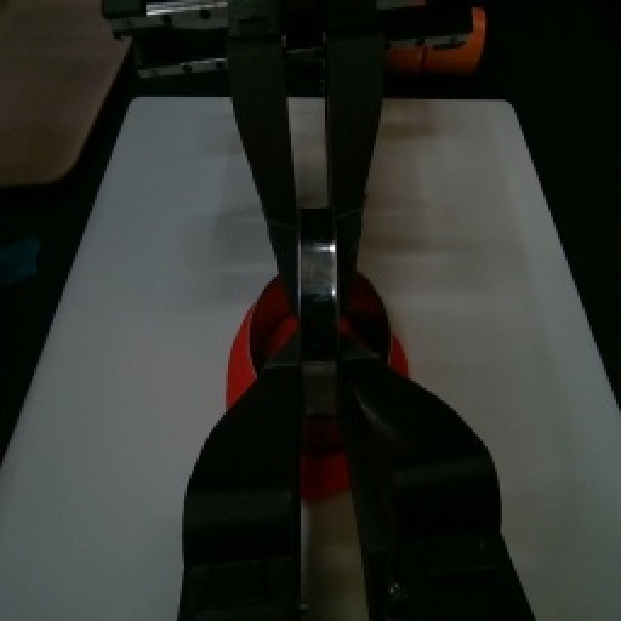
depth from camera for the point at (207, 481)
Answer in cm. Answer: 7.4 cm
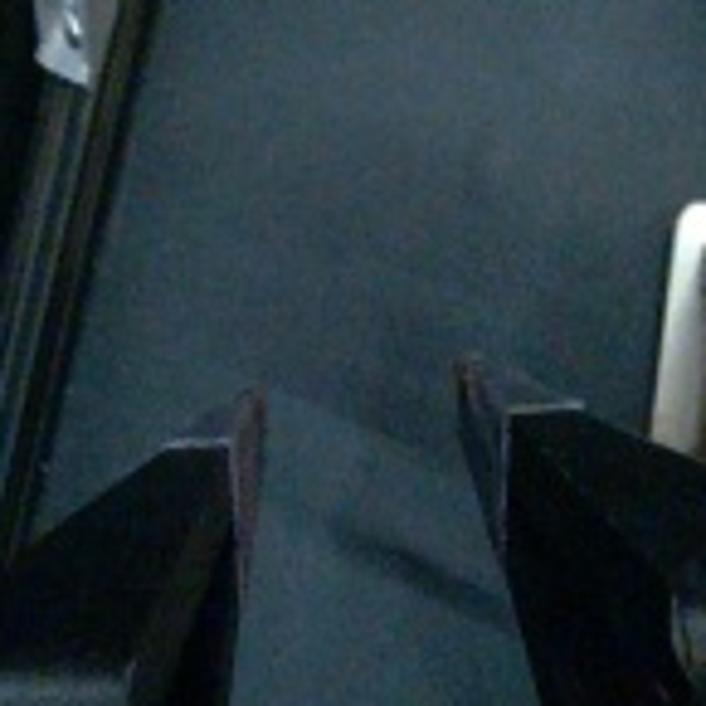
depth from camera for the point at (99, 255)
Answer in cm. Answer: 25.5 cm
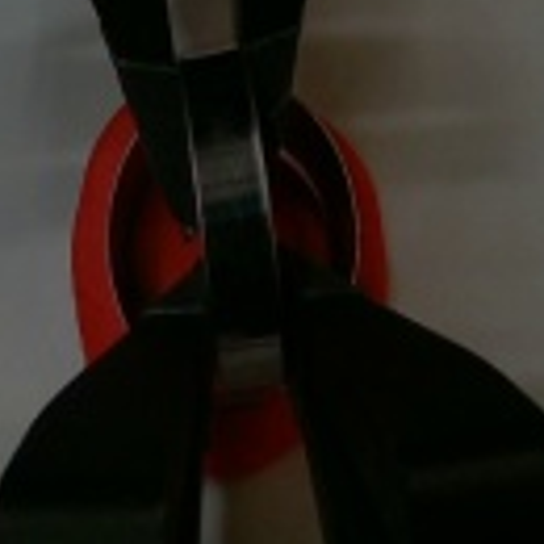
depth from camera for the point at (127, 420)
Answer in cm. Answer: 8.6 cm
